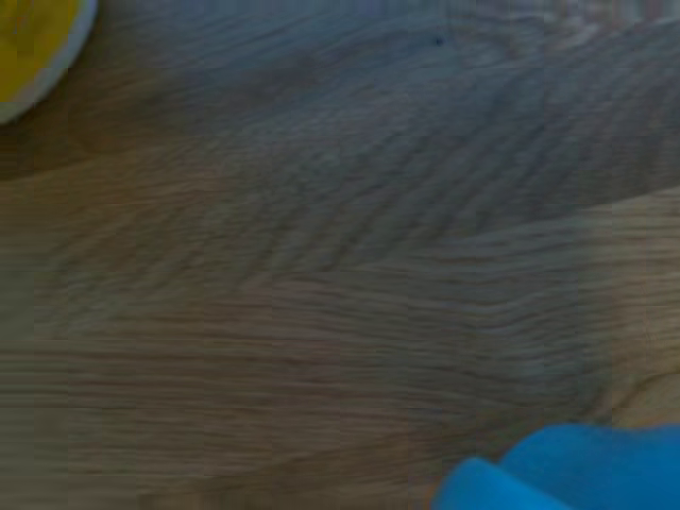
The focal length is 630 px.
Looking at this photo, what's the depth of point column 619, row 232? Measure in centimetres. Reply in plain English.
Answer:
The depth of point column 619, row 232 is 18.9 centimetres.
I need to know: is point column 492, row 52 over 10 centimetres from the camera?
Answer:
yes
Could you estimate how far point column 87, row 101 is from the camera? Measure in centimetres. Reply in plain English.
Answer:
Point column 87, row 101 lies at roughly 19.8 centimetres from the camera.
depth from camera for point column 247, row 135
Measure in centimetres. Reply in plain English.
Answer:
From the viewpoint of this photo, point column 247, row 135 is 19.5 centimetres away.
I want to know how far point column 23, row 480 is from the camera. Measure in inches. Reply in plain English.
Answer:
Along the camera's viewing axis, point column 23, row 480 is 7.2 inches out.
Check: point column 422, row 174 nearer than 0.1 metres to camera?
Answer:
no
